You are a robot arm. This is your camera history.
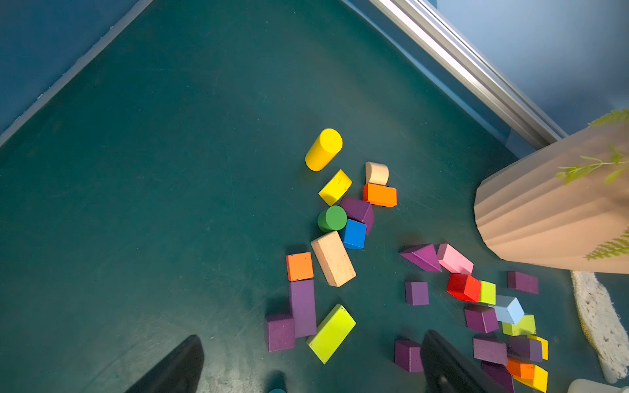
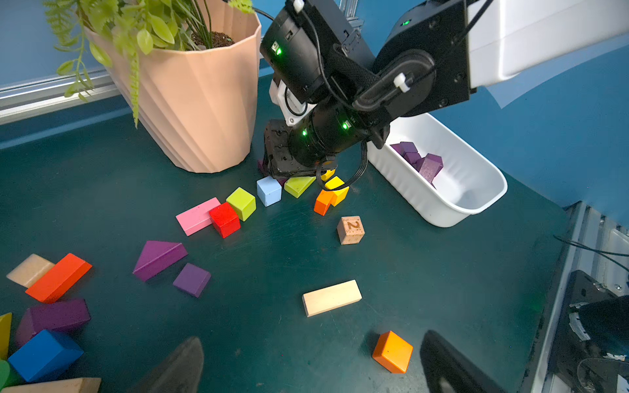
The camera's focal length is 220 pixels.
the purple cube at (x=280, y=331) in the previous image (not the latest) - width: 3.0 cm.
